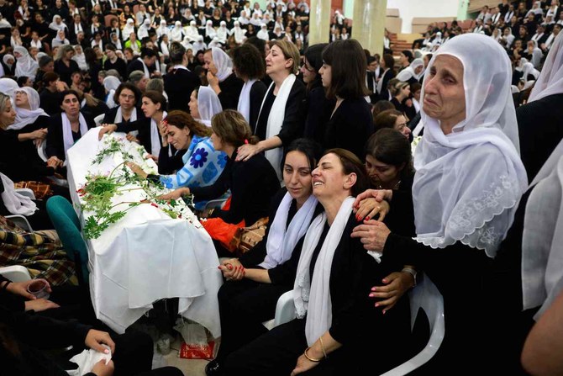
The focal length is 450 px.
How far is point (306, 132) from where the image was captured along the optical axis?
329 cm

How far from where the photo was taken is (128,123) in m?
4.59

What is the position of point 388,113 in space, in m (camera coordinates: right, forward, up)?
(0.81, 3.42, 0.56)

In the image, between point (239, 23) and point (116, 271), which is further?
point (239, 23)

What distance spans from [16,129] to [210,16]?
1412cm

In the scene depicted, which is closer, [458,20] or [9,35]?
[9,35]

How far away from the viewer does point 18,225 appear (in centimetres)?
333

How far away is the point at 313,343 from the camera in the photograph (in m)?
1.92

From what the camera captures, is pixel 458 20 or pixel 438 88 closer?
pixel 438 88

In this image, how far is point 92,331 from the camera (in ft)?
6.38

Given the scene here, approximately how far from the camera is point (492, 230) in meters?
1.43

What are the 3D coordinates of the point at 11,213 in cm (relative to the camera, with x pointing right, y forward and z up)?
(-201, 334, -19)

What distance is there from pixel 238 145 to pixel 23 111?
3078 mm

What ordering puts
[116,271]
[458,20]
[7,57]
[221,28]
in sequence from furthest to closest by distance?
[458,20], [221,28], [7,57], [116,271]

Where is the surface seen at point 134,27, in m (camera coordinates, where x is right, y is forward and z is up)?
(-5.04, 15.45, 5.51)

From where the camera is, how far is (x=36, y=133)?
4.72 m

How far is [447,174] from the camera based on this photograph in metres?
1.52

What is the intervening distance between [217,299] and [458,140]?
5.54 feet

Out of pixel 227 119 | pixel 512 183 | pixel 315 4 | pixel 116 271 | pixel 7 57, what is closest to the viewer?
pixel 512 183

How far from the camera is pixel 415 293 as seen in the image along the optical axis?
6.35 ft

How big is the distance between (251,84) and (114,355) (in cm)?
274

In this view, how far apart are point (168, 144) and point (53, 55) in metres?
9.13

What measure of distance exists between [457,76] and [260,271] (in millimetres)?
1471
